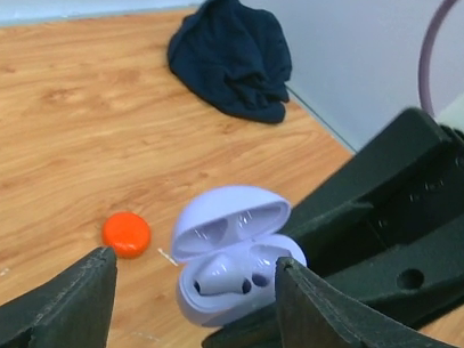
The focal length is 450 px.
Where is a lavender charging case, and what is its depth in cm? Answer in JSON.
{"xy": [229, 249], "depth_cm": 15.7}
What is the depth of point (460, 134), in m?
0.183
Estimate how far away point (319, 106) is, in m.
0.806
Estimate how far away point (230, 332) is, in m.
0.165
